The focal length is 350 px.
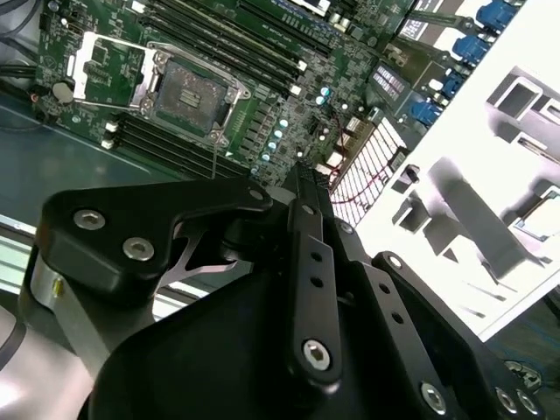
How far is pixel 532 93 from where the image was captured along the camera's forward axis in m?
0.30

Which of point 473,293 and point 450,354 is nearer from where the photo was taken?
point 450,354

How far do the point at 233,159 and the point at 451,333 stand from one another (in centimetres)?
30.6

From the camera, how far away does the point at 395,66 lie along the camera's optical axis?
26.2 cm

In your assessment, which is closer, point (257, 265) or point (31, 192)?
point (257, 265)

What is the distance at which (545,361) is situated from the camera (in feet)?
6.00

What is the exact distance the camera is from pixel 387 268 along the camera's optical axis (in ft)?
0.37

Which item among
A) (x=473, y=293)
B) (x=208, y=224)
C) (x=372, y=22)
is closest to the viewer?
(x=208, y=224)

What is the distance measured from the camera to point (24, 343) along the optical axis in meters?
0.40

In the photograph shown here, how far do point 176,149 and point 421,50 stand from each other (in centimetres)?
24.7

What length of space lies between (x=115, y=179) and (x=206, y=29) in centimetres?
16.6

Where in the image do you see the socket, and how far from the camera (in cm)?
[189, 87], 33.0 cm

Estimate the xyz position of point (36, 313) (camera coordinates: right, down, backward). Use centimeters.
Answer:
(-5.7, 2.5, -8.1)

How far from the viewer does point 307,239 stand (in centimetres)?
9.8

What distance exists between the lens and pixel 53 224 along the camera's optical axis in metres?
0.07

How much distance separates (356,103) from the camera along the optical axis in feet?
1.09

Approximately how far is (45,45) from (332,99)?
273 mm

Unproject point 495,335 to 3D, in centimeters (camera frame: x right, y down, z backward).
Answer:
(110.4, 64.7, -174.5)
